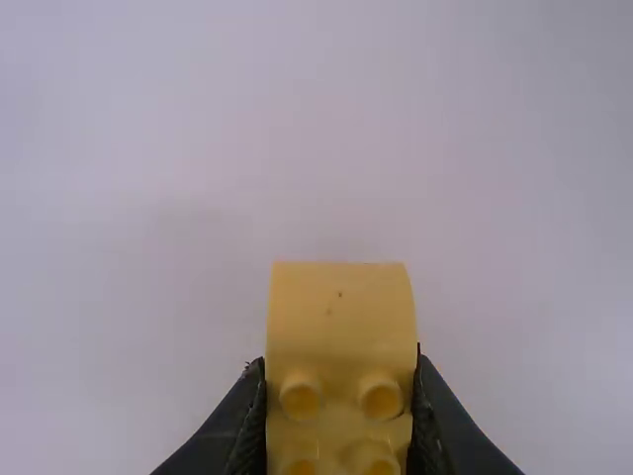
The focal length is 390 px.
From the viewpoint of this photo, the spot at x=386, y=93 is 177 millimeters away.
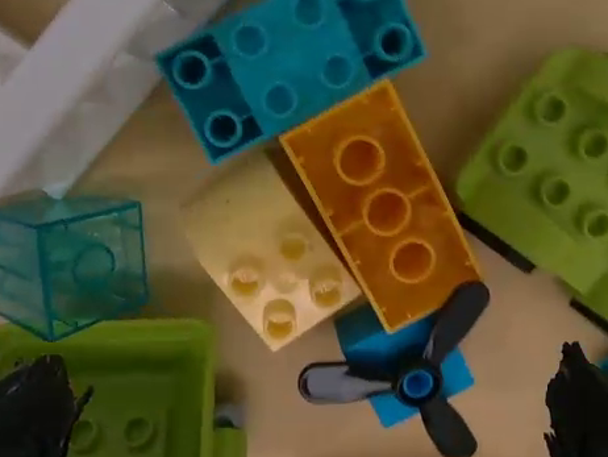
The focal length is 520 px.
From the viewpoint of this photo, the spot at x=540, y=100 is 138 millimeters away.
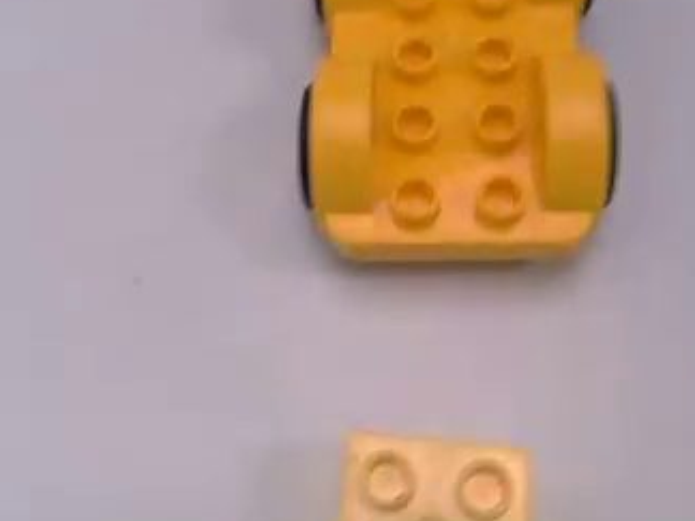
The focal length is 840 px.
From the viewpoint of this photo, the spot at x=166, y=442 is 168 millimeters away.
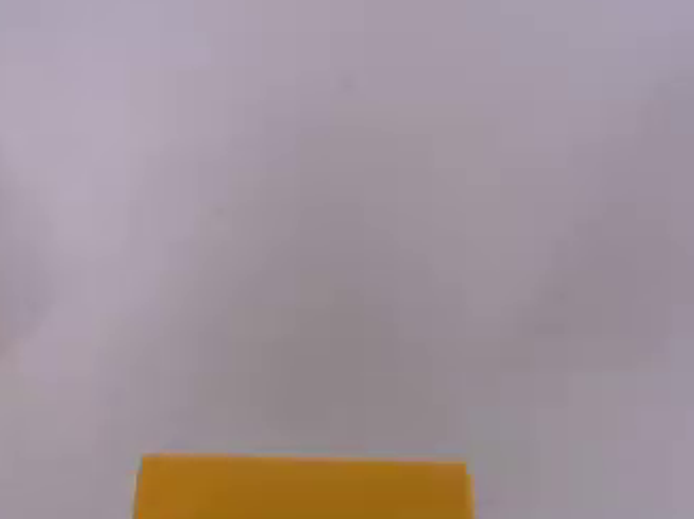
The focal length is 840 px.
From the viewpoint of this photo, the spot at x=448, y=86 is 183 millimeters away.
